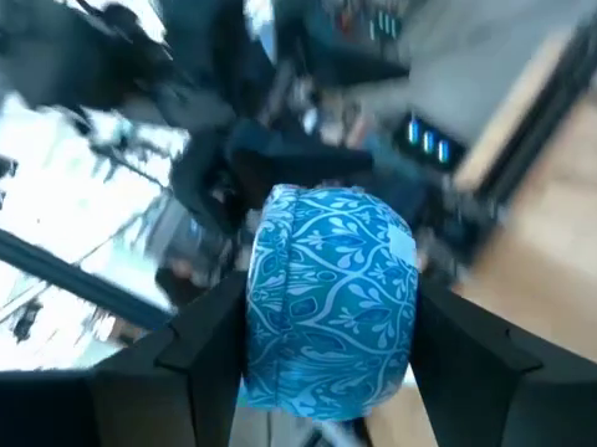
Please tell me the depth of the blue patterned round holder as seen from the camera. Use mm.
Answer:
85 mm
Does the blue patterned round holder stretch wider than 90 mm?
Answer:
No
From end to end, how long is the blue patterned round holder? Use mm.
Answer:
55 mm
